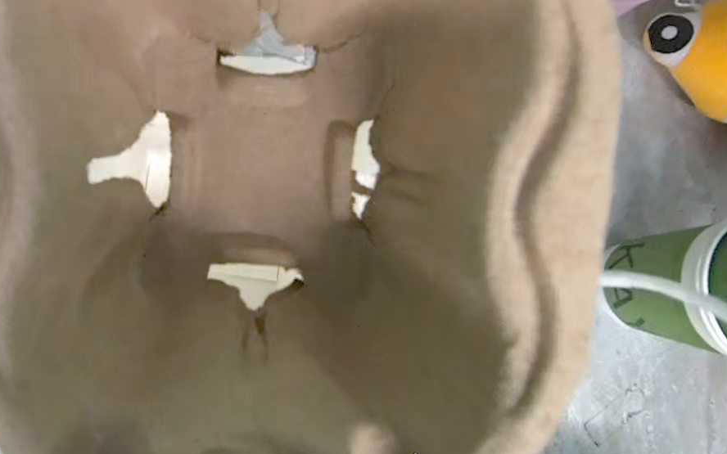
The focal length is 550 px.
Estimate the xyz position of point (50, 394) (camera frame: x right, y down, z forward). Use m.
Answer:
(-0.053, 0.027, 0.086)

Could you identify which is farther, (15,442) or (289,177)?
(289,177)

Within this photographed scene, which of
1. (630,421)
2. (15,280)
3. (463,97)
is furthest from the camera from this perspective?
(630,421)

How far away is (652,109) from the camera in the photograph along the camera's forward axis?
0.522 meters

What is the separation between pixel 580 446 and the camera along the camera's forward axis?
0.486 metres

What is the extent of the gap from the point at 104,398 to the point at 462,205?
0.229ft

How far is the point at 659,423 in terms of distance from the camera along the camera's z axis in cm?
50.6

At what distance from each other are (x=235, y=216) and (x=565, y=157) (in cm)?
6.8

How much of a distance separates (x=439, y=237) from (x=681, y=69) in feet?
1.537

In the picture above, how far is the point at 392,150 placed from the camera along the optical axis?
11.7 centimetres

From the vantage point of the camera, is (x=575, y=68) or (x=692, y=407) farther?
(x=692, y=407)

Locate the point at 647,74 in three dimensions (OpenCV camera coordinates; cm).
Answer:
(23.1, -12.4, 52.3)

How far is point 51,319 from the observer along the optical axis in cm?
8.8

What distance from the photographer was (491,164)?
0.306 ft

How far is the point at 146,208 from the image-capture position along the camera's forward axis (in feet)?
0.380

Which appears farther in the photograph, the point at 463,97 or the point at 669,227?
the point at 669,227

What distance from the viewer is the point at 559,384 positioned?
0.308 feet

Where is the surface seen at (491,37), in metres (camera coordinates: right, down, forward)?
(0.019, -0.029, 0.093)

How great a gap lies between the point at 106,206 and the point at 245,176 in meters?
0.033

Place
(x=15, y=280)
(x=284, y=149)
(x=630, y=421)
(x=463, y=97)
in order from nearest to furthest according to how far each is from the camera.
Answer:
(x=15, y=280) < (x=463, y=97) < (x=284, y=149) < (x=630, y=421)

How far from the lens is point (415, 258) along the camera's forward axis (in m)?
0.112

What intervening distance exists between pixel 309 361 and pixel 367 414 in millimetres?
14

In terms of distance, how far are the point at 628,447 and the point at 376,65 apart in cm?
46.6
